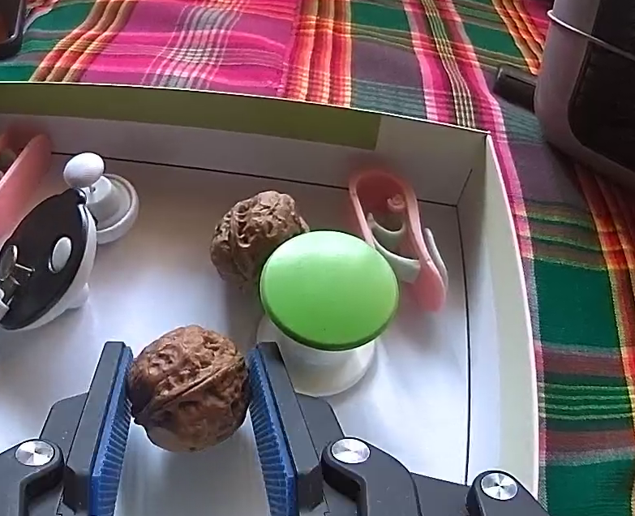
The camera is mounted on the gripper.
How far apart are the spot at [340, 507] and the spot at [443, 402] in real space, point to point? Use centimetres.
6.8cm
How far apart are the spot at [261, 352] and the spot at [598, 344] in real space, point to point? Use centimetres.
12.2cm
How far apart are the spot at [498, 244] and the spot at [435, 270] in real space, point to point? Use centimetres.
2.0cm
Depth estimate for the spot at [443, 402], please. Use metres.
0.137m
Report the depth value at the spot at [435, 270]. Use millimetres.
143mm
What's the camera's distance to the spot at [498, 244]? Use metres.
0.139m
